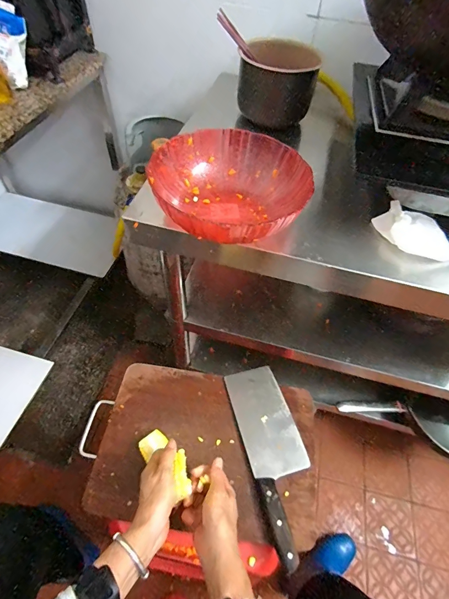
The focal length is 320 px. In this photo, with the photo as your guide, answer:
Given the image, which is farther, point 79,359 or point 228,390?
point 79,359

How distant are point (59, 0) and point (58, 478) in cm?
123.5

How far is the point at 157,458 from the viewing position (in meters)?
0.473

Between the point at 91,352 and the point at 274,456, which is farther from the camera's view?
the point at 91,352

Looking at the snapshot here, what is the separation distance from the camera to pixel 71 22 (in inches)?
31.24

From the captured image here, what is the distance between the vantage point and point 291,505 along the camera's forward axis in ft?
1.750

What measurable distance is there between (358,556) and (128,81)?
1.592 meters

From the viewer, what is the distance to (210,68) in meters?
1.021

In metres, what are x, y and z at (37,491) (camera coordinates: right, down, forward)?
(-0.533, 0.549, 0.914)

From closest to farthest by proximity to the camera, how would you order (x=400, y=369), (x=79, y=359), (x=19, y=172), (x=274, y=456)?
1. (x=274, y=456)
2. (x=400, y=369)
3. (x=79, y=359)
4. (x=19, y=172)

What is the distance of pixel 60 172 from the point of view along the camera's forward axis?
141.3cm

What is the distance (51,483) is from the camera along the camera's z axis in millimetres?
928

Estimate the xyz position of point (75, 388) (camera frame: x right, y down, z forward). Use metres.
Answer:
(-0.528, 0.317, 1.138)

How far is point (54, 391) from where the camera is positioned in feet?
3.679

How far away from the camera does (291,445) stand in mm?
576

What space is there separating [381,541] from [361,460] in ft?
0.702

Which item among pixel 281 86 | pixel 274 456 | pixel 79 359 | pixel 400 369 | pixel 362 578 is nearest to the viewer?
pixel 274 456

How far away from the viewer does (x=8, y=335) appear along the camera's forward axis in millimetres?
1246

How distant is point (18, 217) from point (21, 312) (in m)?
0.437

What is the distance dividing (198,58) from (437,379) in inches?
44.73

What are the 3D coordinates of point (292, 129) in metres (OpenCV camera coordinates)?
(0.148, -0.372, 0.701)

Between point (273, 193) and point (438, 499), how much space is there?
1.134 meters

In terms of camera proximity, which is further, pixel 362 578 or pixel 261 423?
pixel 362 578
